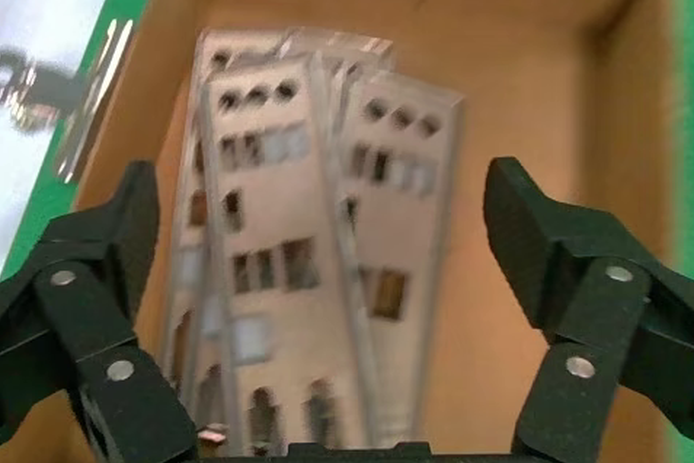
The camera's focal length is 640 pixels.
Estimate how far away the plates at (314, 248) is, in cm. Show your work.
Physical size ≈ 9.9 cm
Endpoints: (175, 232), (440, 264)
Size in pixels = √((440 − 175)² + (264 − 232)²) = 267 px
Depth = focal length × physical size / size in pixels = 640 × 9.9 / 267 = 23.7 cm
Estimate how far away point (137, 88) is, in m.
0.235
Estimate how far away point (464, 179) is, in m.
0.248
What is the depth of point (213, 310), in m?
0.226
